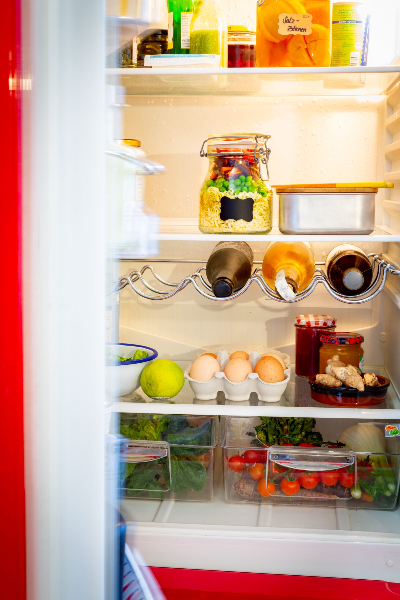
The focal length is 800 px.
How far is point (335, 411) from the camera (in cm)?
123.9
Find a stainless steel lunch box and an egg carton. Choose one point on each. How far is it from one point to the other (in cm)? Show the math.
Stainless steel lunch box: at (326, 210), depth ≈ 120.0 cm
Egg carton: at (242, 386), depth ≈ 127.2 cm
Offset in the image plane ≈ 29.8 cm
Depth offset = 127.2 - 120.0 = 7.2 cm
Distance = √(offset in the image plane² + depth offset²) = √(29.8² + 7.2²) = 30.7 cm
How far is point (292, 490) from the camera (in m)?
1.292
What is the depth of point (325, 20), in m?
1.213
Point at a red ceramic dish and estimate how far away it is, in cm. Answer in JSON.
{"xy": [349, 394], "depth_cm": 125.6}
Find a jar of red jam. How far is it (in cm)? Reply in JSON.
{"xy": [310, 341], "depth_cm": 138.8}
